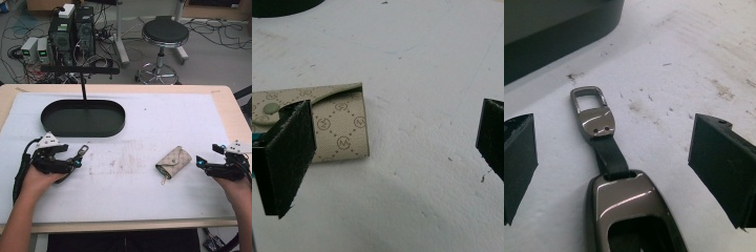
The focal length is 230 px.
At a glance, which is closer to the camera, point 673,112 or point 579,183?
point 579,183

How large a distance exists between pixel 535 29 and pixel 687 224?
0.601ft

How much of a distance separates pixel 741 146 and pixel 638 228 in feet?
0.17

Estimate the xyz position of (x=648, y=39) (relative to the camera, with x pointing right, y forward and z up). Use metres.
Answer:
(0.016, 0.215, 0.080)

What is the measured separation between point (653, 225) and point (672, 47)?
0.17 m

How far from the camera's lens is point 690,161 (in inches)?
4.39

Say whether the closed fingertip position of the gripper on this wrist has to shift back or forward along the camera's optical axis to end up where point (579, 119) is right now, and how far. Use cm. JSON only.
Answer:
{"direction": "forward", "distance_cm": 2.1}

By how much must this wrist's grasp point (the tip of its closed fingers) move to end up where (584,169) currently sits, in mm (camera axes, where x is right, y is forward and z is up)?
(-17, 10, -17)

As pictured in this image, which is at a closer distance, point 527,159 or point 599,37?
point 527,159

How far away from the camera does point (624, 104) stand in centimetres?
15.7

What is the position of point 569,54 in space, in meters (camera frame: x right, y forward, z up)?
(-0.048, 0.174, 0.057)

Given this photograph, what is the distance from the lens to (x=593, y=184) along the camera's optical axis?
0.10 metres

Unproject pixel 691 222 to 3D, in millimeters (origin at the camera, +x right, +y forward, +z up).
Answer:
(30, 121, -48)

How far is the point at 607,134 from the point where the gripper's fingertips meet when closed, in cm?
1.8

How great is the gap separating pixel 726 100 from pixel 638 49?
81mm

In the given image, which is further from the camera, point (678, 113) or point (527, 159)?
point (678, 113)

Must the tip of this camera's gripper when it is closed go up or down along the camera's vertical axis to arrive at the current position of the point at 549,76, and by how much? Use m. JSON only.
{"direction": "up", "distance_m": 0.042}

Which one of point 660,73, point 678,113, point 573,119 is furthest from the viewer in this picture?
point 660,73

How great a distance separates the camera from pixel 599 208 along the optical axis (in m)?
0.10

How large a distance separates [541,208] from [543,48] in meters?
0.10

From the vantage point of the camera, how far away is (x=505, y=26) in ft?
0.58

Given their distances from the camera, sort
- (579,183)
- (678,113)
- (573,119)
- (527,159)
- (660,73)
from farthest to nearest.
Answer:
(660,73), (678,113), (573,119), (579,183), (527,159)

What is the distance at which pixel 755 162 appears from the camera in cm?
7.4

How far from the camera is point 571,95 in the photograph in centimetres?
14.5

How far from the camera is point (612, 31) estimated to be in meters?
0.21

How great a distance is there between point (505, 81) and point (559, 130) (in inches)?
2.02

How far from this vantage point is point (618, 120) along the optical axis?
0.485ft
